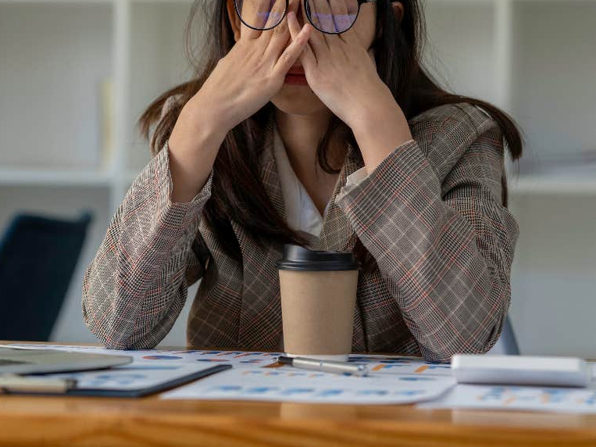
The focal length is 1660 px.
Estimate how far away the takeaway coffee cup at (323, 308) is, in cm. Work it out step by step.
Opposite edges: (312, 249), (312, 357)
True size parallel to the image plane ≈ 9.3 cm
Apparent size = 357 - 249 = 108 px
Distance = focal length × true size / apparent size = 1660 × 9.3 / 108 = 142.9 cm
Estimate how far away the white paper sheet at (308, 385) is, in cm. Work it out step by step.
Opposite edges: (197, 381), (448, 390)
True size parallel to the image plane ≈ 19.2 cm
Apparent size = √((448 - 197)² + (390 - 381)²) = 251 px
Distance = focal length × true size / apparent size = 1660 × 19.2 / 251 = 127.0 cm
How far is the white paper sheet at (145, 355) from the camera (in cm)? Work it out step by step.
Opposite edges: (6, 345), (278, 357)
True size parallel to the image plane ≈ 23.9 cm
Apparent size = √((278 - 6)² + (357 - 345)²) = 272 px
Distance = focal length × true size / apparent size = 1660 × 23.9 / 272 = 145.9 cm
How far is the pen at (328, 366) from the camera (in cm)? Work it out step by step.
Opposite edges: (277, 359), (367, 370)
True size parallel to the image plane ≈ 7.4 cm
Apparent size = √((367 - 277)² + (370 - 359)²) = 91 px
Distance = focal length × true size / apparent size = 1660 × 7.4 / 91 = 135.0 cm
